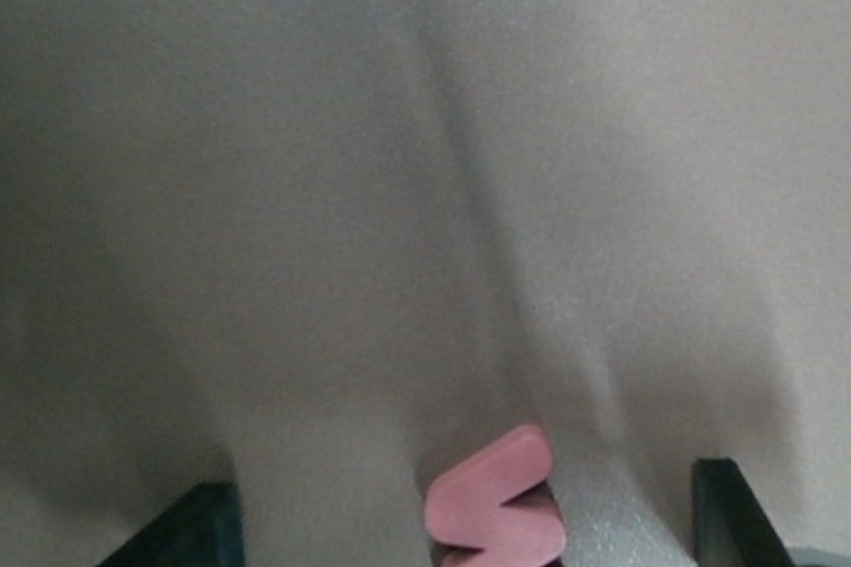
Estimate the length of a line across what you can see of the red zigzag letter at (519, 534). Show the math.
True size ≈ 1.9 cm
Endpoints: (456, 546), (563, 527)
Apparent size = √((563 - 456)² + (546 - 527)²) = 109 px
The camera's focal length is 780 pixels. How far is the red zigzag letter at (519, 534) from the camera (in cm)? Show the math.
Depth = focal length · true size / apparent size = 780 · 1.9 / 109 = 13.6 cm
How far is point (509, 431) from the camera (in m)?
0.142
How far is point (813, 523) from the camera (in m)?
0.146
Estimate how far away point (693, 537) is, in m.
0.145
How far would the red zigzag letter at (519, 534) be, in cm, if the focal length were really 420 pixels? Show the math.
Depth = focal length · true size / apparent size = 420 · 1.9 / 109 = 7.3 cm
